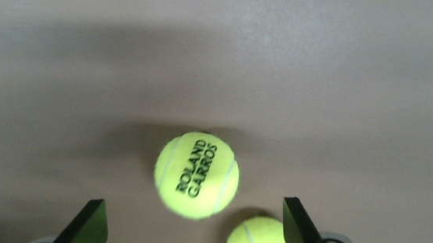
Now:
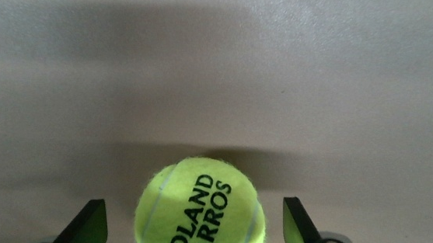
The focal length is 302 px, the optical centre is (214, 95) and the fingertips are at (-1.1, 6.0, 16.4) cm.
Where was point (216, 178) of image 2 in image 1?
[208, 142]
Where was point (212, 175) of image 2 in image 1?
[205, 140]
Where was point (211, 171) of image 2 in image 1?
[204, 138]
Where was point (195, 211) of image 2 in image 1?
[195, 159]
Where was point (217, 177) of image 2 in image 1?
[208, 141]
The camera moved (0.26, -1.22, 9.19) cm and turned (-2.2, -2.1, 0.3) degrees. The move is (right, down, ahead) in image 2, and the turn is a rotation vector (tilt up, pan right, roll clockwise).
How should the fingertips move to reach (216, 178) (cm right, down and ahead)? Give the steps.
Match in image 1: (208, 142)
Lens distortion: small
Without the rotation = (208, 142) rotated by (2.2, 2.1, -0.3) degrees = (219, 130)
Disparity in y = 130 - 178 = -48 px
Pixels from centre = 130 - 95 = 35 px
Depth = (focal length × move down - pixels from centre × move ahead) / disparity = (302 × (-1.22) - 35 × 9.19) / (-48) = (-368.44 - 321.65) / (-48) = -690.09 / (-48) = 14.4 cm
Right of the camera = (x - centre x) × depth / focal length = (216 - 214) × 14.4 / 302 = 0.1 cm
Down from the camera = (y - centre y) × depth / focal length = (178 - 95) × 14.4 / 302 = 4.0 cm
From the fingertips = (right, down, depth) - fingertips = (0.1, 4.0, 14.4) - (-1.1, 6.0, 16.4) = (1.2, -2.0, -2.0) cm
Between the fingers? no
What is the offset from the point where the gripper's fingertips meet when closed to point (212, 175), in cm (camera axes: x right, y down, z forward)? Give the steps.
Match in image 1: (205, 140)
Lens distortion: small
Without the rotation = (205, 140) rotated by (2.2, 2.1, -0.3) degrees = (216, 128)
Disparity in y = 128 - 175 = -47 px
Pixels from centre = 128 - 95 = 33 px
Depth = (focal length × move down - pixels from centre × move ahead) / disparity = (302 × (-1.22) - 33 × 9.19) / (-47) = (-368.44 - 303.27) / (-47) = -671.71 / (-47) = 14.3 cm
Right of the camera = (x - centre x) × depth / focal length = (212 - 214) × 14.3 / 302 = -0.1 cm
Down from the camera = (y - centre y) × depth / focal length = (175 - 95) × 14.3 / 302 = 3.8 cm
From the fingertips = (right, down, depth) - fingertips = (-0.1, 3.8, 14.3) - (-1.1, 6.0, 16.4) = (1.0, -2.2, -2.1) cm
Between the fingers? no
